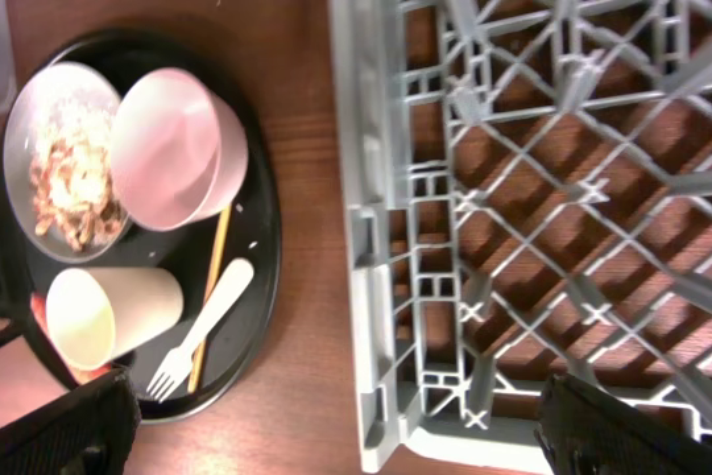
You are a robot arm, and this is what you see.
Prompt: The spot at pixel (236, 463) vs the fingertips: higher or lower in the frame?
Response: In the frame, the spot at pixel (236, 463) appears lower than the fingertips.

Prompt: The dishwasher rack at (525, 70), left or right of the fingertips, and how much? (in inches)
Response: Close to 4.4 inches to the right.

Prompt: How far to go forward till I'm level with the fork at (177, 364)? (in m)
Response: Something like 0.231 meters.

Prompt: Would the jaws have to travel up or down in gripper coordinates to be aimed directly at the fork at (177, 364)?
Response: Move the gripper down.

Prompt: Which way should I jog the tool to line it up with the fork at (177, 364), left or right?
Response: Should be left.

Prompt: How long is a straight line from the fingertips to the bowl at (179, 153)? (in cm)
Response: That's about 32.9 centimeters.

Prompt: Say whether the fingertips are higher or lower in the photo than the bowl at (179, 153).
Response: In the photo, the fingertips appear lower than the bowl at (179, 153).

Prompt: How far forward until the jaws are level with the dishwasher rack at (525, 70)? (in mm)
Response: The dishwasher rack at (525, 70): 205 millimeters.

